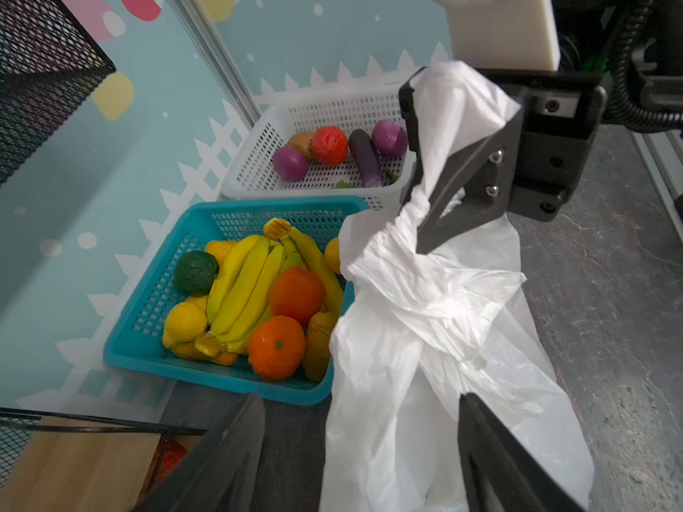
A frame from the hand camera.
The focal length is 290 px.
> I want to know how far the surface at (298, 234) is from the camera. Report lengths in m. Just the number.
0.459
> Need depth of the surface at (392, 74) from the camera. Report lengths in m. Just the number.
0.532
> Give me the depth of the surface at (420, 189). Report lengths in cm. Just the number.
12.4
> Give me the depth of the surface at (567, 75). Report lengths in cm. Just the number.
12.2
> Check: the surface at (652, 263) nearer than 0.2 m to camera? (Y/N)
N.
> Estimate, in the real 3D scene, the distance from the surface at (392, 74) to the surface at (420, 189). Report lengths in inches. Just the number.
20.0
